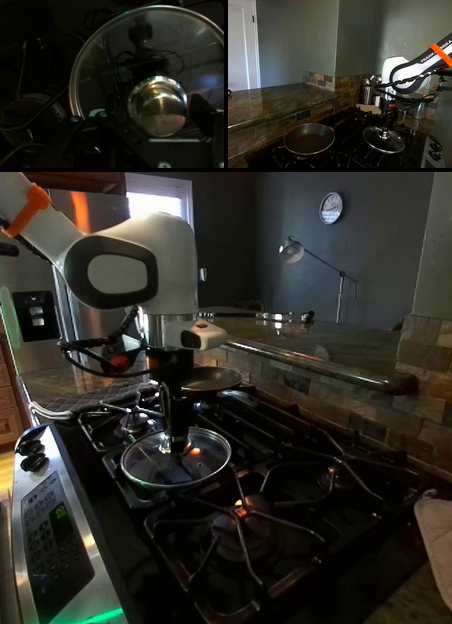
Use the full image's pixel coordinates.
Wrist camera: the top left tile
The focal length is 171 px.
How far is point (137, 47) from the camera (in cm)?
18.9
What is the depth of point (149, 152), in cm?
7.7
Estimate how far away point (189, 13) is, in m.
0.166
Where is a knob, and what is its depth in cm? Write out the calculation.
Position in the image: (161, 114)
Edges: (136, 84), (183, 126)
Apparent size = √((183 - 136)² + (126 - 84)²) = 63 px
Real size ≈ 5.7 cm
Depth = focal length · real size / apparent size = 171 · 5.7 / 63 = 15.5 cm
